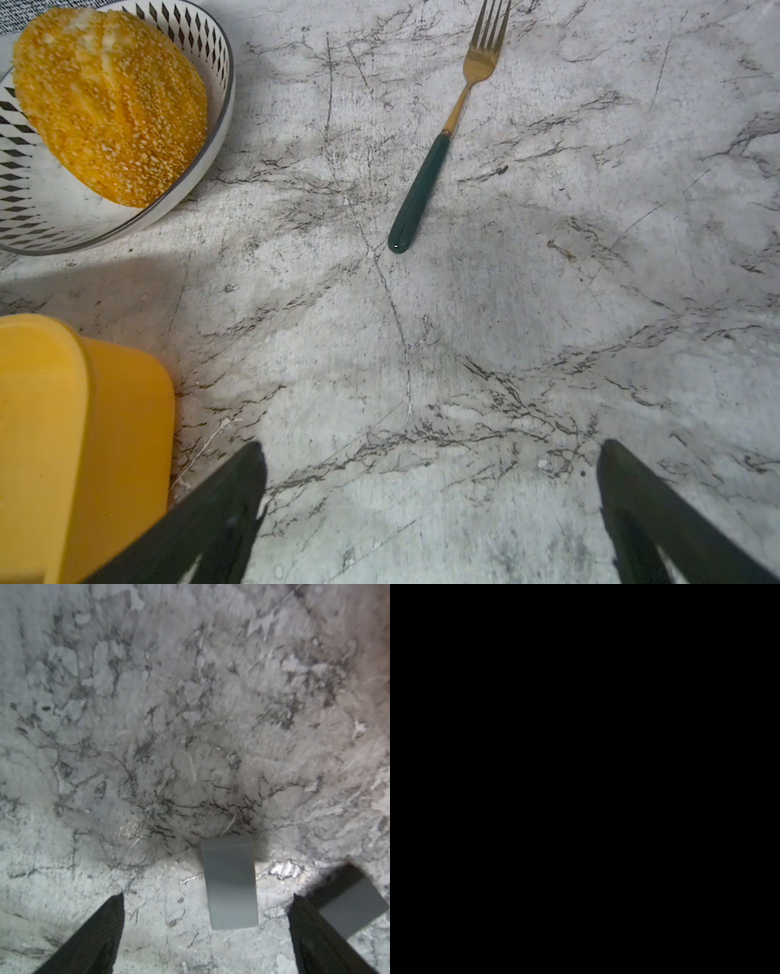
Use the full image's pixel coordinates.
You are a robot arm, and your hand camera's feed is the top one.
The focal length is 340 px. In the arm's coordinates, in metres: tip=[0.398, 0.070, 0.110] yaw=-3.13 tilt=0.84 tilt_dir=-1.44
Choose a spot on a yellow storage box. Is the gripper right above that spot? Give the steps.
Yellow storage box: at (34, 437)
Spot straight below the gripper: (456, 440)
Offset right in the image ~ -0.260 m
Offset up in the image ~ -0.005 m
Image right, in the arm's axes = (cos(yaw), sin(yaw)) = (cos(-3.13), sin(-3.13)) = (-1.000, -0.012)
Image up, in the arm's axes = (-sin(yaw), cos(yaw)) = (0.012, -1.000)
Move = offset right * image right + offset up * image up = -0.260 * (-1.000, -0.012) + (-0.005) * (0.012, -1.000) = (0.260, 0.008) m
Goal = tip + move = (0.398, 0.070) + (0.260, 0.008) = (0.658, 0.078) m
Length of the move = sqrt(0.260**2 + 0.008**2) = 0.260 m
Lined up (within 0.02 m)? 0.260 >= 0.02, so no
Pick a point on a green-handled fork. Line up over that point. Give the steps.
Green-handled fork: at (449, 126)
Spot straight below the gripper: (456, 440)
Offset right in the image ~ -0.002 m
Offset up in the image ~ 0.187 m
Image right, in the arm's axes = (cos(yaw), sin(yaw)) = (cos(-3.13), sin(-3.13)) = (-1.000, -0.012)
Image up, in the arm's axes = (-sin(yaw), cos(yaw)) = (0.012, -1.000)
Move = offset right * image right + offset up * image up = -0.002 * (-1.000, -0.012) + 0.187 * (0.012, -1.000) = (0.004, -0.187) m
Goal = tip + move = (0.398, 0.070) + (0.004, -0.187) = (0.402, -0.117) m
Length of the move = sqrt(0.004**2 + (-0.187)**2) = 0.187 m
Lined up before the move (within 0.02 m)? 0.187 >= 0.02, so no
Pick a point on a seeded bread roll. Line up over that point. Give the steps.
Seeded bread roll: at (109, 99)
Spot straight below the gripper: (456, 440)
Offset right in the image ~ -0.199 m
Offset up in the image ~ 0.172 m
Image right, in the arm's axes = (cos(yaw), sin(yaw)) = (cos(-3.13), sin(-3.13)) = (-1.000, -0.012)
Image up, in the arm's axes = (-sin(yaw), cos(yaw)) = (0.012, -1.000)
Move = offset right * image right + offset up * image up = -0.199 * (-1.000, -0.012) + 0.172 * (0.012, -1.000) = (0.201, -0.170) m
Goal = tip + move = (0.398, 0.070) + (0.201, -0.170) = (0.599, -0.100) m
Length of the move = sqrt(0.201**2 + (-0.170)**2) = 0.263 m
Lined up before the move (within 0.02 m)? 0.263 >= 0.02, so no
